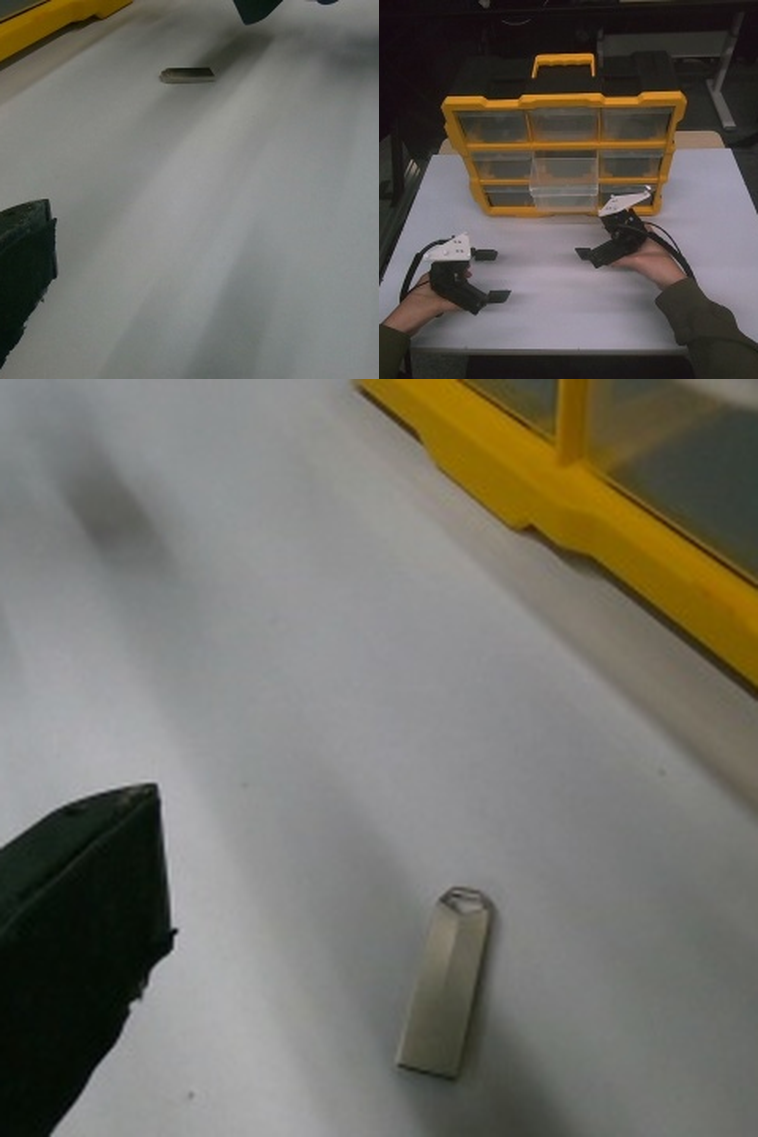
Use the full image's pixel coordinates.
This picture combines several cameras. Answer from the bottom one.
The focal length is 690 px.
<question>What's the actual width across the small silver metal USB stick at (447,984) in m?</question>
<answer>0.013</answer>
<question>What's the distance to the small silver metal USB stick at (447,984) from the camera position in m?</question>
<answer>0.145</answer>
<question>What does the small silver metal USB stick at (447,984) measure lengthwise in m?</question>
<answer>0.039</answer>
